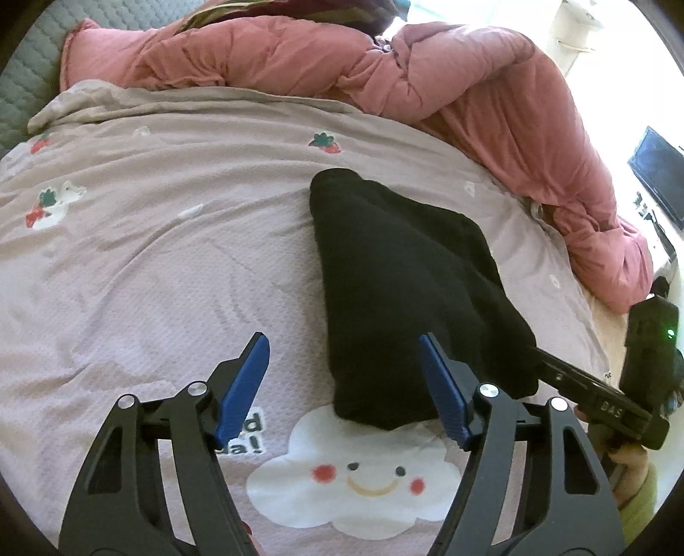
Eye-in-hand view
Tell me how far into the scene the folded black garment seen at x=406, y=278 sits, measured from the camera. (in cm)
17.8
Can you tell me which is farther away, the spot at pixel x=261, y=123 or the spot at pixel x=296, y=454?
spot at pixel x=261, y=123
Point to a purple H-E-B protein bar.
can't see any purple H-E-B protein bar
